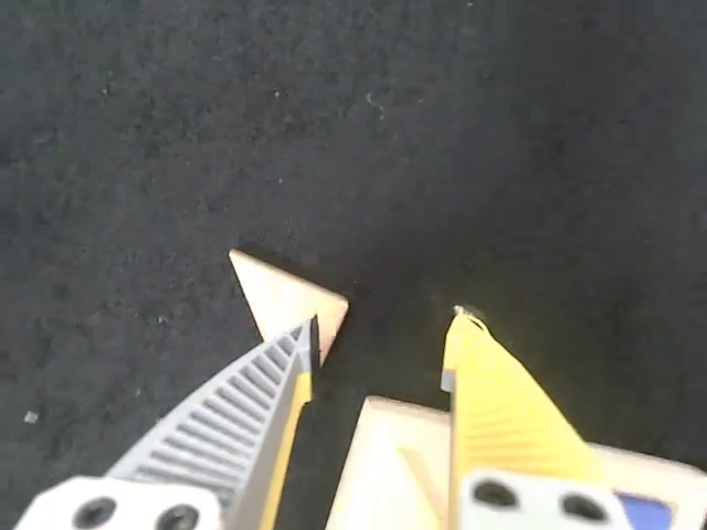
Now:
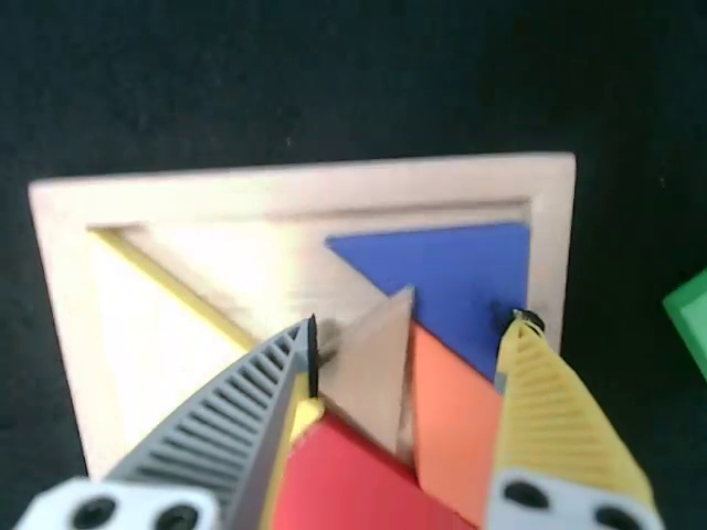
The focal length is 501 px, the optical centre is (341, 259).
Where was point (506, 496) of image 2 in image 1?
on the gripper
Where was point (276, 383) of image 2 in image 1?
on the gripper
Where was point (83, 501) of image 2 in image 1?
on the gripper
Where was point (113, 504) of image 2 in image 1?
on the gripper
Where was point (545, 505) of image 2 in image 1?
on the gripper
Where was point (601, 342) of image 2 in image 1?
out of view
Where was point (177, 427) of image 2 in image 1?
on the gripper
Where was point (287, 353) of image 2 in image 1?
on the gripper
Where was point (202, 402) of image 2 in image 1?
on the gripper
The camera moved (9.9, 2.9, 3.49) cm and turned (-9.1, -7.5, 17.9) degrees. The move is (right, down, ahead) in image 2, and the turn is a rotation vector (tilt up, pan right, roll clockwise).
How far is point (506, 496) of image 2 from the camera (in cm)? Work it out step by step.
In image 1: it moves with the camera, so can't triangulate
Estimated depth ≈ 7.3 cm
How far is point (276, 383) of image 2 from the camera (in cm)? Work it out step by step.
In image 1: it moves with the camera, so can't triangulate
Estimated depth ≈ 10.5 cm
